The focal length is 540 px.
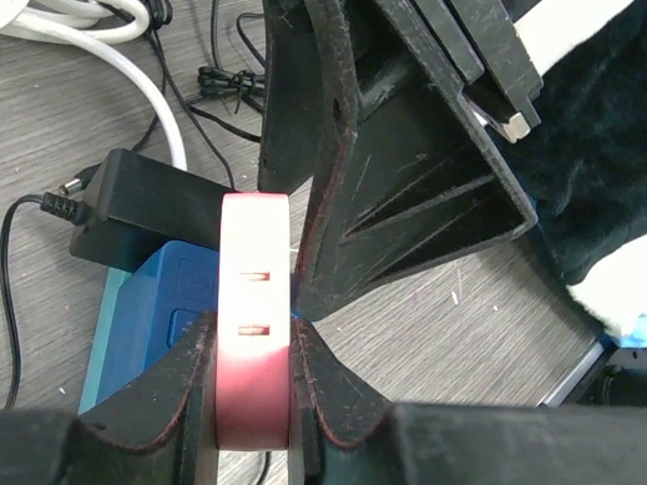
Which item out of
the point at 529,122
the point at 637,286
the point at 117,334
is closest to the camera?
the point at 529,122

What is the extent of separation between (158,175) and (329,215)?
8.9 cm

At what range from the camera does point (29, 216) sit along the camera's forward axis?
0.232 metres

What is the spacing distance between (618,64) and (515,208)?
0.777ft

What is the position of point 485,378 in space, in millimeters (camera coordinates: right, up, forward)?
(105, -90, 364)

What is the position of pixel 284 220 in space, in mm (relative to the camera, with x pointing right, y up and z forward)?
(-10, 5, 130)

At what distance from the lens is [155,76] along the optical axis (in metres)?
0.290

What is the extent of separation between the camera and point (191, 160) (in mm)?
288

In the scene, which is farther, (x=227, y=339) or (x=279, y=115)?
(x=279, y=115)

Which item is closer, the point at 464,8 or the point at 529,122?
the point at 464,8

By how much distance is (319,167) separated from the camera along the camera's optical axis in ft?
0.498

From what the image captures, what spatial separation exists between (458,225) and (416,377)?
0.186 metres

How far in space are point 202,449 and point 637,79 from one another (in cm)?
34.9

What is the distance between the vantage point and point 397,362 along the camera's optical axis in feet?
1.072

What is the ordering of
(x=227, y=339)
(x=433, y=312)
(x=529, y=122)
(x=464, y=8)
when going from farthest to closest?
1. (x=433, y=312)
2. (x=529, y=122)
3. (x=464, y=8)
4. (x=227, y=339)

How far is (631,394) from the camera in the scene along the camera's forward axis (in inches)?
15.45

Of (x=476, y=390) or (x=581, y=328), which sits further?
(x=581, y=328)

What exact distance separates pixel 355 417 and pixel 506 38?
0.370 ft

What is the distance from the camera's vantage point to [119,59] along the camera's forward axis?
0.260 metres

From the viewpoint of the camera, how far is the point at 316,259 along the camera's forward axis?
0.168m

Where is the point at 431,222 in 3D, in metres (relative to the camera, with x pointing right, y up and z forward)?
(0.032, 0.006, 0.169)

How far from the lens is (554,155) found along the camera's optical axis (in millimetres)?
355
